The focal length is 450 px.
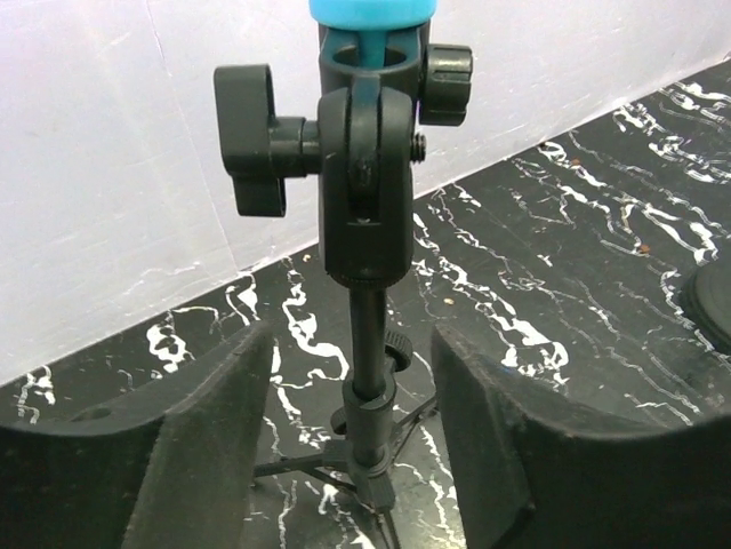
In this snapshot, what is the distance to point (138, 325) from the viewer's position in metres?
0.375

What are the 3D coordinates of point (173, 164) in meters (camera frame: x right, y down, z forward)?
(-0.127, -0.079, 0.307)

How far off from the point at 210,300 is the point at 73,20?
8.76 inches

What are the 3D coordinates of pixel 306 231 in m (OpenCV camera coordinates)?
(-0.047, -0.043, 0.415)

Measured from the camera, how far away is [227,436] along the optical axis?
96 millimetres

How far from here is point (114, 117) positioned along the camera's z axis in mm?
267

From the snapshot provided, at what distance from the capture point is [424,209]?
45.2 centimetres

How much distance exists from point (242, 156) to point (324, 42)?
0.037 metres

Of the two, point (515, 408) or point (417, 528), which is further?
point (417, 528)

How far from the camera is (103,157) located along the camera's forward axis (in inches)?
10.99

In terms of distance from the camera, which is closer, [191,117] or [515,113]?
[191,117]

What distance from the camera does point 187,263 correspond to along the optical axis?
0.368 m

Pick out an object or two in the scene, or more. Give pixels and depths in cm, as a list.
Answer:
- tripod stand (368, 343): 13.1 cm

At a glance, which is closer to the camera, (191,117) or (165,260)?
(191,117)

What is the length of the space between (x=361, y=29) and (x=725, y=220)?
0.485 m

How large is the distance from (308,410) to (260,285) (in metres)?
0.126

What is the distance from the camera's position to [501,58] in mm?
407

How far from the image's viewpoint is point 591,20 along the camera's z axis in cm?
43.7
